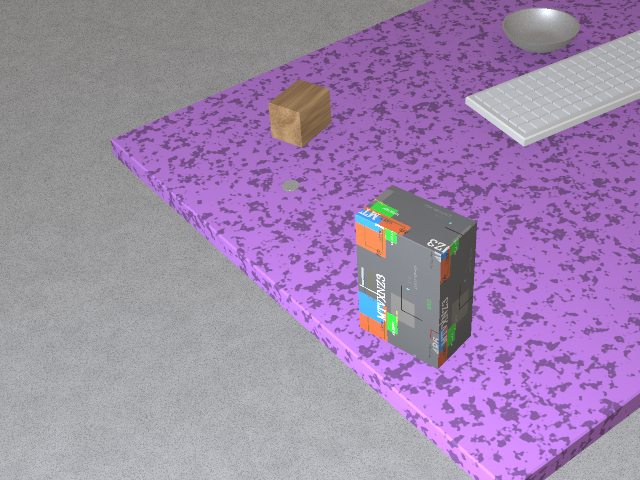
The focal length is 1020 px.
Check whether the distance from the camera to the block at pixel [300, 113] exceeds 100 cm. (Y/N) Y
What's the range from the camera to the spot at pixel [317, 86]? Use centimeters. Use a full sentence. From the lens, the spot at pixel [317, 86] is about 140 cm away.
camera-to-spot at pixel [58, 278] minus camera-to-box at pixel [415, 274]? Use centimeters. Use a full sentence. Along the optical axis, the spot at pixel [58, 278] is offset behind the box at pixel [415, 274] by 161 cm.
which of the bowl at pixel [540, 29] and the spot at pixel [596, 418] does the camera see from farther away
Use a full sentence. Of the bowl at pixel [540, 29] and the spot at pixel [596, 418], the camera is farther from the bowl at pixel [540, 29].
Camera-wise, the spot at pixel [546, 235] or the spot at pixel [534, 37], which is closer? Use a full sentence. Of the spot at pixel [546, 235] and the spot at pixel [534, 37], the lower depth value goes to the spot at pixel [546, 235].
depth of the spot at pixel [540, 375]
Use centimeters. Use a full sentence. The camera sees the spot at pixel [540, 375] at a depth of 105 cm.
